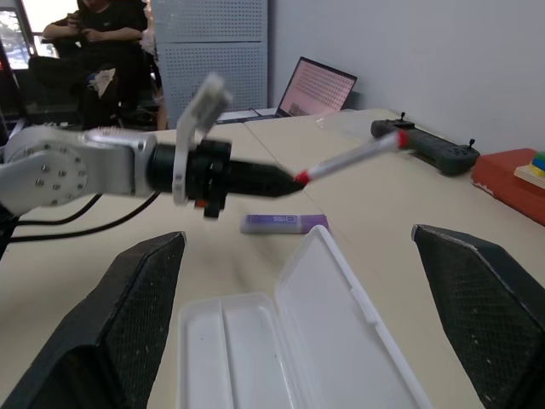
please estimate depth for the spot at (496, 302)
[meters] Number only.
0.066
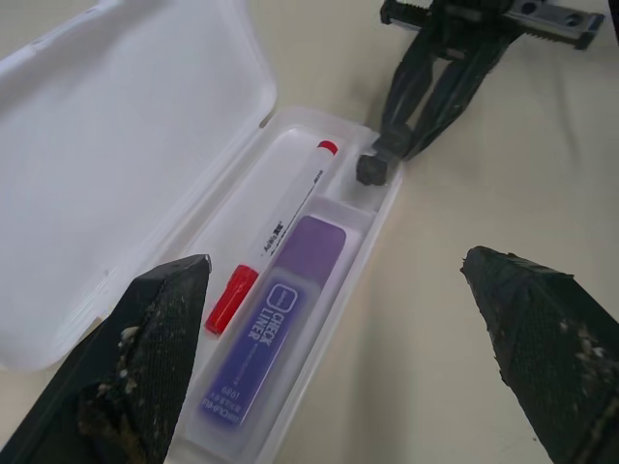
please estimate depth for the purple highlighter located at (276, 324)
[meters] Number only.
0.164
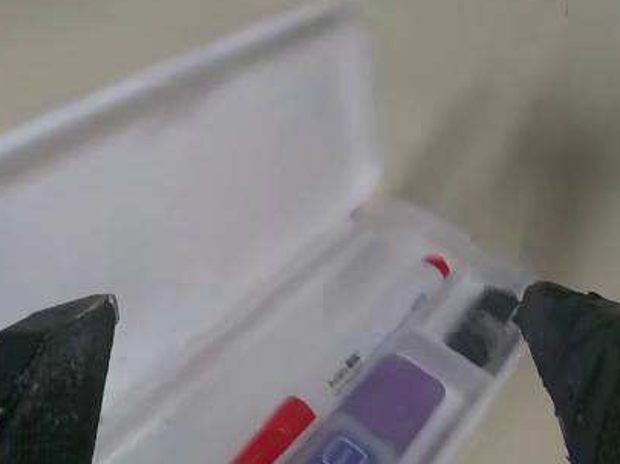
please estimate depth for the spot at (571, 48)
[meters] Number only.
0.474
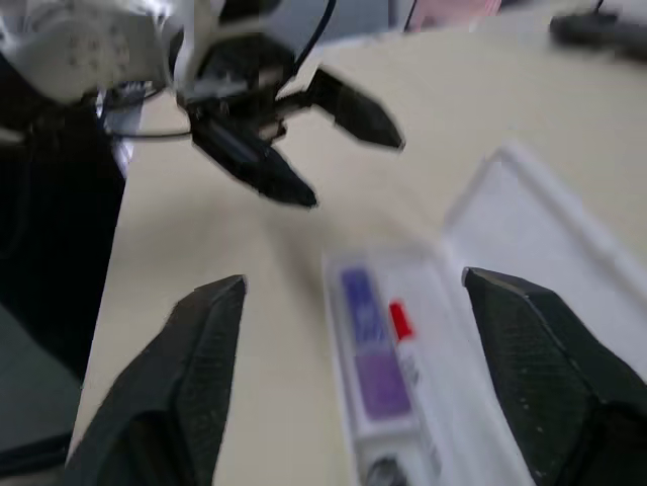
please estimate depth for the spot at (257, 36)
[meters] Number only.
0.228
